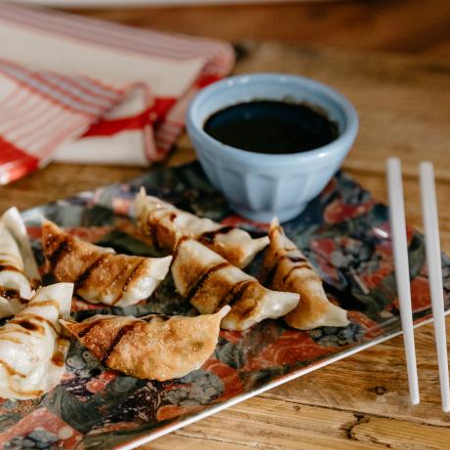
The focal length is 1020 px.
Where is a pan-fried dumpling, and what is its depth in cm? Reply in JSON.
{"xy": [149, 343], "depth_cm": 54.6}
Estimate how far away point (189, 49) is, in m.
0.854
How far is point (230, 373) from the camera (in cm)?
55.3
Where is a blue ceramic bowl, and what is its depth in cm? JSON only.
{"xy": [270, 171], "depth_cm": 61.1}
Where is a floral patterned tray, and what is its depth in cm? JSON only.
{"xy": [132, 402], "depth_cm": 53.7}
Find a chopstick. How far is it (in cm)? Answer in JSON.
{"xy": [434, 274], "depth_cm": 56.2}
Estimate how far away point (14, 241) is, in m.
0.616
